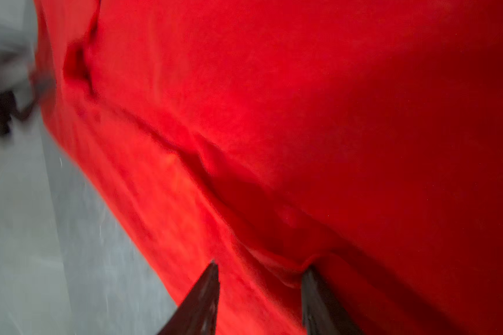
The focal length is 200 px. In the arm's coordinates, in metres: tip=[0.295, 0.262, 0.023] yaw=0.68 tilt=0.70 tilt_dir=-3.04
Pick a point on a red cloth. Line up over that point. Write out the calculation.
Red cloth: pixel (284, 128)
Spot straight below the gripper: (266, 266)
Error right in the image ≈ 0.007 m
Error up in the image ≈ 0.064 m
Image right, in the arm's axes = (cos(yaw), sin(yaw)) = (cos(0.68), sin(0.68)) = (0.778, 0.629)
Image up, in the arm's axes = (-sin(yaw), cos(yaw)) = (-0.629, 0.778)
Move = error right × image right + error up × image up = 0.007 × (0.778, 0.629) + 0.064 × (-0.629, 0.778) = (-0.035, 0.054) m
Goal = tip + move = (0.295, 0.262) + (-0.035, 0.054) = (0.260, 0.316) m
Distance to move = √((-0.035)² + 0.054²) = 0.064 m
Lined up before the move (within 0.02 m)? 0.064 ≥ 0.02, so no
